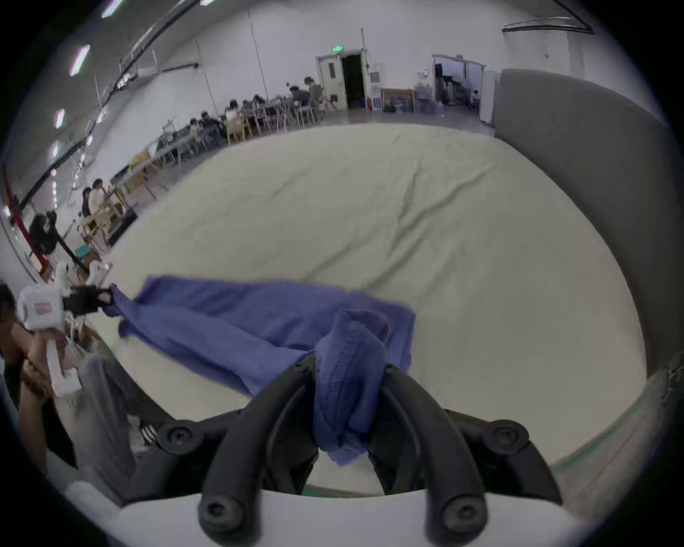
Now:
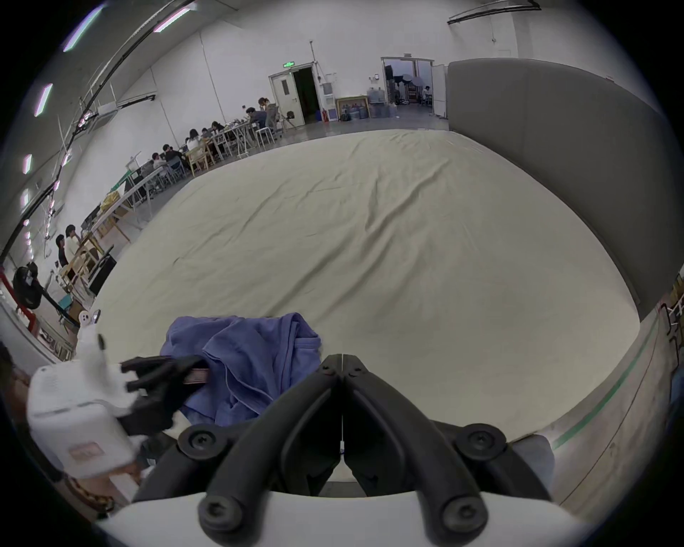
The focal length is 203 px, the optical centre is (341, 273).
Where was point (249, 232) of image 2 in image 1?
[277, 205]
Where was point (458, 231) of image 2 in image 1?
[493, 240]
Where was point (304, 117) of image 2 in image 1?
[347, 102]
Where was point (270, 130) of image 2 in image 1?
[312, 110]
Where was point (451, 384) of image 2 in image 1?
[460, 400]
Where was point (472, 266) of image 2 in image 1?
[502, 279]
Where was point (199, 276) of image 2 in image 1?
[218, 243]
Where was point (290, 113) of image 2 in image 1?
[333, 96]
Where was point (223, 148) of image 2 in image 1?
[262, 122]
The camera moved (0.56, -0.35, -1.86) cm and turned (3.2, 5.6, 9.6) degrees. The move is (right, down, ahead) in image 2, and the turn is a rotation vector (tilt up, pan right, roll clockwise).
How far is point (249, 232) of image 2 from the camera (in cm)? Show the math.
In image 1: (277, 205)
Lens distortion: too large to triangulate
Estimated depth ≈ 45.6 cm
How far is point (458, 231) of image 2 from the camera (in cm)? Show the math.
In image 1: (493, 240)
Lens distortion: too large to triangulate
Estimated depth ≈ 34.9 cm
